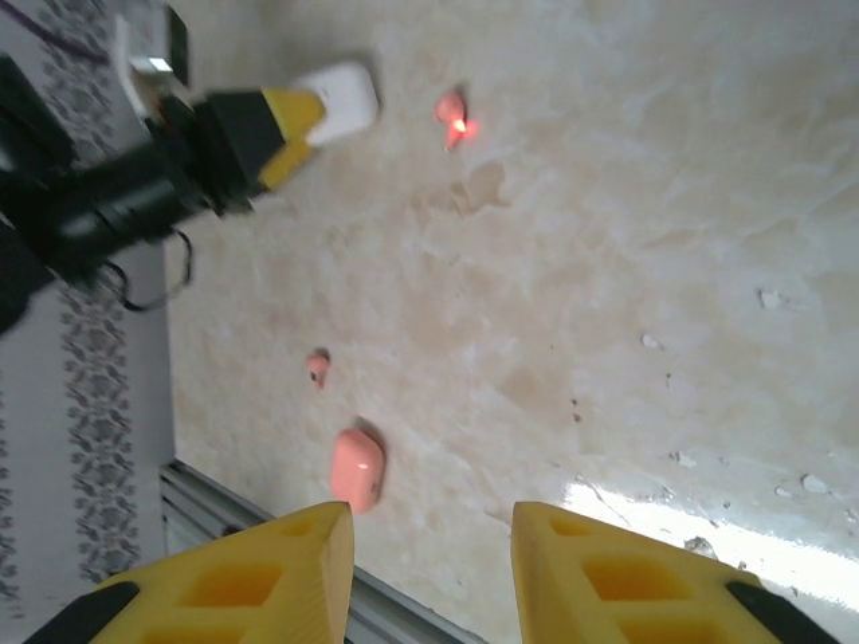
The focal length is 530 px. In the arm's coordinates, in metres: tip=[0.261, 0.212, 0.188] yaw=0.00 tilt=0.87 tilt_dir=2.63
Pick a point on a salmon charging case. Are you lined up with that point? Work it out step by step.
Salmon charging case: at (357, 467)
Going straight down, the gripper lands at: (739, 390)
Gap right in the picture ≈ -0.235 m
Gap up in the picture ≈ -0.083 m
Picture right, in the arm's axes = (cos(yaw), sin(yaw)) = (cos(0.00), sin(0.00)) = (1.000, 0.000)
Picture up, in the arm's axes = (-sin(yaw), cos(yaw)) = (0.000, 1.000)
Move = gap right × picture right + gap up × picture up = -0.235 × (1.000, 0.000) + (-0.083) × (0.000, 1.000) = (-0.235, -0.083) m
Goal = tip + move = (0.261, 0.212) + (-0.235, -0.083) = (0.026, 0.129) m
Length of the move = √((-0.235)² + (-0.083)²) = 0.249 m
Lined up (within 0.02 m)? 0.249 ≥ 0.02, so no
